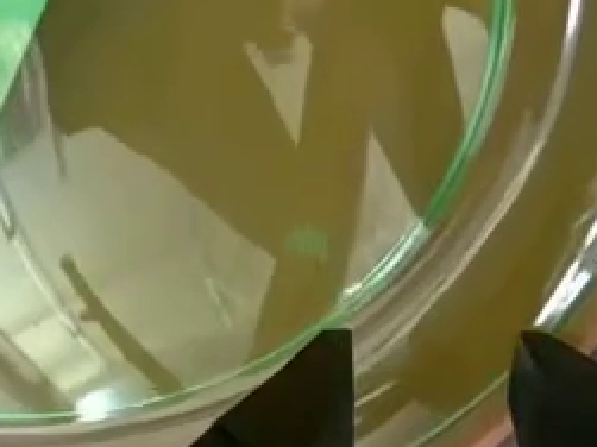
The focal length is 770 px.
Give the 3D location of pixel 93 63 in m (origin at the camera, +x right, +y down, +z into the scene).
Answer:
(-0.032, -0.025, 0.123)

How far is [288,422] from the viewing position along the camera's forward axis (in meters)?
0.07

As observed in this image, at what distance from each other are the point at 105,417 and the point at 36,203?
0.129ft

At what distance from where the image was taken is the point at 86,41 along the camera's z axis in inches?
4.79

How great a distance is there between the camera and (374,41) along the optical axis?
0.12m

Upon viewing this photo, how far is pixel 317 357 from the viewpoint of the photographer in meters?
0.09

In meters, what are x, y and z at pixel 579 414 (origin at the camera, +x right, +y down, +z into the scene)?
(0.029, 0.020, 0.078)

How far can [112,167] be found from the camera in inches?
5.02

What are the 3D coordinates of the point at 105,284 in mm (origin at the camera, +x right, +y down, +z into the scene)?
(-32, 10, 132)

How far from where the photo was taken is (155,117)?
12.4 centimetres

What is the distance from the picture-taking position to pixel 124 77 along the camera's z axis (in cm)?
12.3

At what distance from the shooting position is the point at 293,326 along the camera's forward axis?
126 millimetres

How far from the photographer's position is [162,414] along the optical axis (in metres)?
0.13

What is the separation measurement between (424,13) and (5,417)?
3.99 inches
